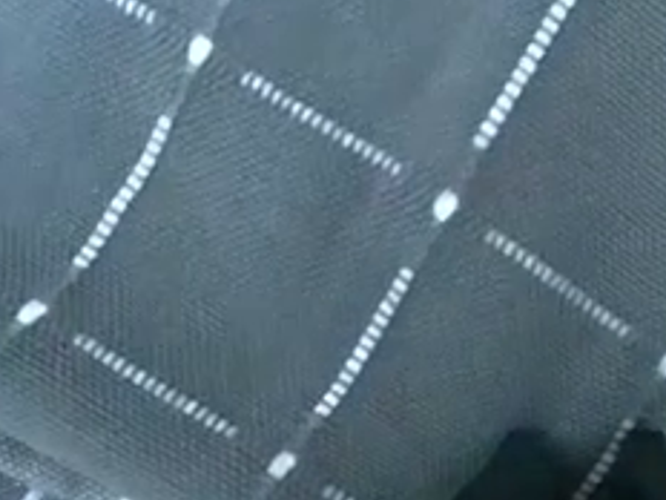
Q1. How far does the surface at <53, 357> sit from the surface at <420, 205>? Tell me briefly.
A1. Roughly 45 millimeters in a straight line.

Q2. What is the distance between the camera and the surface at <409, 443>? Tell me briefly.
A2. About 103 millimeters.

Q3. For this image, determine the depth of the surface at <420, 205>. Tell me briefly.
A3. About 106 millimeters.

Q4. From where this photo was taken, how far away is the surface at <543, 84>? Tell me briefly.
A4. I'd say 104 millimeters.

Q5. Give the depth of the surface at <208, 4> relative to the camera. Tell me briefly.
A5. It's 111 millimeters away.

